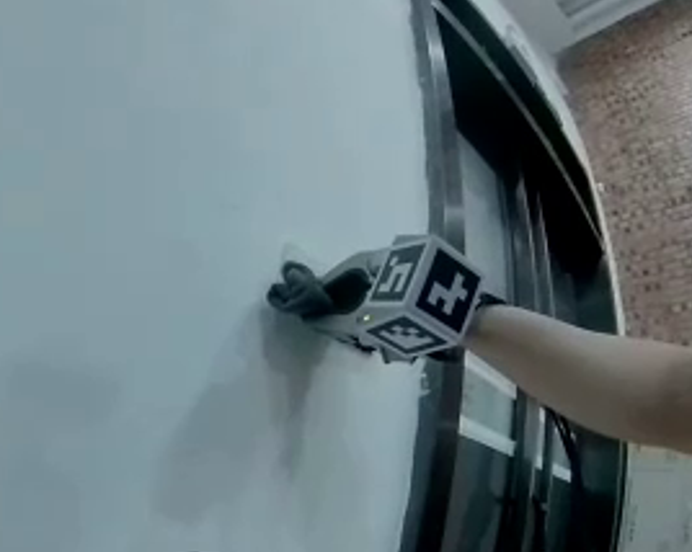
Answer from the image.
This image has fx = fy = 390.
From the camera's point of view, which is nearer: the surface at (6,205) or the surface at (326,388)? the surface at (6,205)
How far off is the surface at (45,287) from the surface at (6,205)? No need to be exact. 9 centimeters
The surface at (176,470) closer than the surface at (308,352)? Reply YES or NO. YES
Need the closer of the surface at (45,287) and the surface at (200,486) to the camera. the surface at (45,287)
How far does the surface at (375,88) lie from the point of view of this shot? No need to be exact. 80 centimeters
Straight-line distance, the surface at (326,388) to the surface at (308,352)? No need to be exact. 5 centimeters
